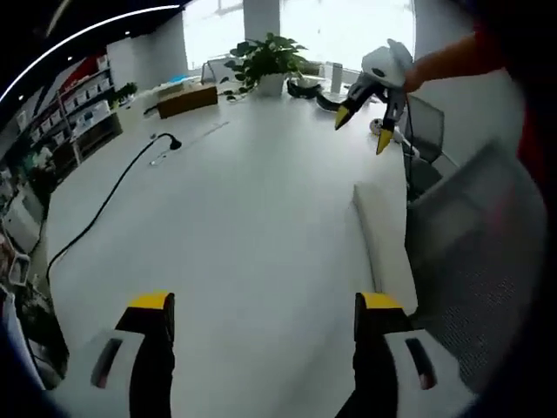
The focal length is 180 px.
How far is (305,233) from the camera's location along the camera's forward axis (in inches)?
10.45

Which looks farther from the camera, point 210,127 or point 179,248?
point 210,127

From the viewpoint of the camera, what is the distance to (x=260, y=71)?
0.723 m

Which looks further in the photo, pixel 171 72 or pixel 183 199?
pixel 171 72

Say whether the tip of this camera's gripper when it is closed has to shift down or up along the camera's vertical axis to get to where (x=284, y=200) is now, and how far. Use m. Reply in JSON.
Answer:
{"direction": "up", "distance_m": 0.067}

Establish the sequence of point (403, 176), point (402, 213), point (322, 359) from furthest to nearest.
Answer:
point (403, 176)
point (402, 213)
point (322, 359)

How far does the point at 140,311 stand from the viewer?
6.8cm

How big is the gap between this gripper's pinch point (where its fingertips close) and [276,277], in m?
0.103

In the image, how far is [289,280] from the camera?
0.717ft

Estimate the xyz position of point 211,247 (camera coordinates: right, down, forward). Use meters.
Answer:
(-0.088, 0.053, 0.251)

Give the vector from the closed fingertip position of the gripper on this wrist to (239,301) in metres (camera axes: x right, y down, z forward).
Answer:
(-0.037, 0.059, 0.076)

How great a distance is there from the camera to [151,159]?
42.9 centimetres

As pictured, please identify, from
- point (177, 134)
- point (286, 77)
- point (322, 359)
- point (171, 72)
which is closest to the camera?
point (322, 359)

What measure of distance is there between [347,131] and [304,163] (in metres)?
0.276

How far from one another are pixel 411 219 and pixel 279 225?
26.3 cm

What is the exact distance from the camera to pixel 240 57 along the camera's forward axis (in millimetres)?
724

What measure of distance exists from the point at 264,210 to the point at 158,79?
20.399 ft

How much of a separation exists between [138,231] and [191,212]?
0.361 ft

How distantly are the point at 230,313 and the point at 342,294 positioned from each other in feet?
0.457

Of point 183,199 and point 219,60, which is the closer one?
point 183,199

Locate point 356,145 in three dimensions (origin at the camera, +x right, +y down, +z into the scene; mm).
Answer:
(237, -182, 458)

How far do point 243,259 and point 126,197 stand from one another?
1.075 ft

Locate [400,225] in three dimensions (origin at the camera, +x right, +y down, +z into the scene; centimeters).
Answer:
(23.0, 2.6, 27.1)

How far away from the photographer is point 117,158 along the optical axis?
18.42 inches

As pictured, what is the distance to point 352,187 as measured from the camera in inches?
13.20

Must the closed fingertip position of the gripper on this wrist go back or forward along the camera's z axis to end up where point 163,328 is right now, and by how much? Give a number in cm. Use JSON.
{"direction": "back", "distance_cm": 6.2}

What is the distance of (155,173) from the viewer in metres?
0.381
